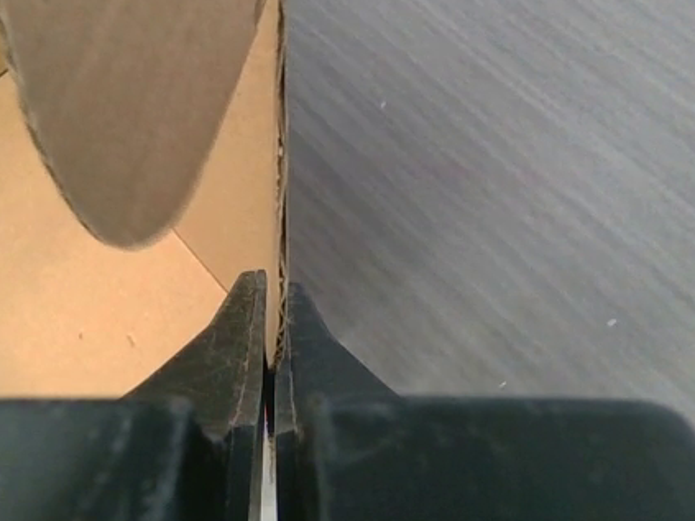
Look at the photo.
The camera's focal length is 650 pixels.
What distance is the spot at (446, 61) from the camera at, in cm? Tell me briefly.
The estimated depth of the spot at (446, 61) from the camera is 34.6 cm.
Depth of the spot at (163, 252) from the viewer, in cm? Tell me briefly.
From the lens, the spot at (163, 252) is about 33.0 cm away.
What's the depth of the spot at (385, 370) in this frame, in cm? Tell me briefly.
The spot at (385, 370) appears at a camera distance of 31.2 cm.
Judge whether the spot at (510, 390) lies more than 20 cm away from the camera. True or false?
true
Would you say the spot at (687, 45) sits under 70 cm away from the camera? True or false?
true
